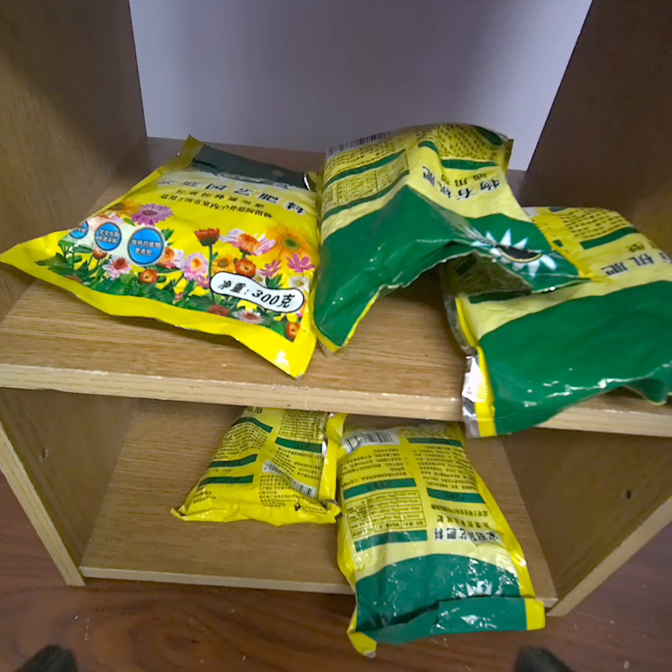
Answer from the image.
Question: Is the yellow-and-green fertilizer bag at pixel (432,561) on the left or right of the gripper as seen in the photo?
1: left
2: right
Answer: 2

Question: How far do I need to slide sideways to line up with the yellow fertilizer bag at pixel (271,472)? Give it in centimetres. Roughly is fine.
Answer: left: 1 cm

Question: Determine if the end effector, advanced 20 cm along its pointing direction, would still be short of the yellow fertilizer bag at pixel (271,472).
1: No
2: Yes
Answer: 1

Question: What distance along the pointing axis separates the jaws from the yellow-and-green fertilizer bag at pixel (432,561)?
1: 13 cm
2: 7 cm
Answer: 1

